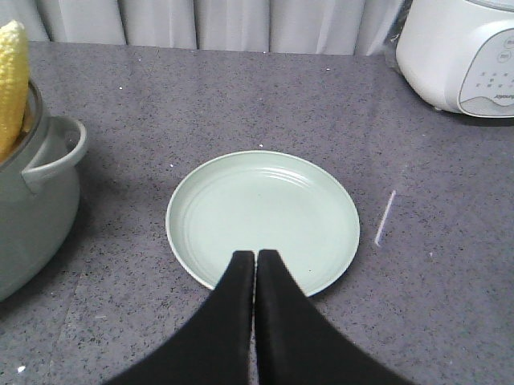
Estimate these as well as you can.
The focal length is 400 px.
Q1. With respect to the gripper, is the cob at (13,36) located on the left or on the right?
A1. For the cob at (13,36), it's left.

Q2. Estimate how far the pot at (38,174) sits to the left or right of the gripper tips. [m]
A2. It's 0.166 m to the left.

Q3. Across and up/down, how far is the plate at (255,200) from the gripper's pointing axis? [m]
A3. You'd move 0.002 m to the right and 0.111 m down.

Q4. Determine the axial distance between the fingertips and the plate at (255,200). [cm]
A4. Roughly 30.8 cm ahead of the tips.

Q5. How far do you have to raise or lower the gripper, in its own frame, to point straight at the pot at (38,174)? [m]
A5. For the arm to point straight at the pot at (38,174), its up/down shift in the gripper's own frame is 0.035 m down.

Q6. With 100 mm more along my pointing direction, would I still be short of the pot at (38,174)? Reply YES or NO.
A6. YES.

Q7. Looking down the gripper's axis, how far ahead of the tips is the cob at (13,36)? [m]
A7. 0.186 m ahead.

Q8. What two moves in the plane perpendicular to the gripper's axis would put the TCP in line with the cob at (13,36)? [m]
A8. The alignment correction needed for the cob at (13,36) in the gripper's own frame is 0.162 m to the left and 0.065 m up.

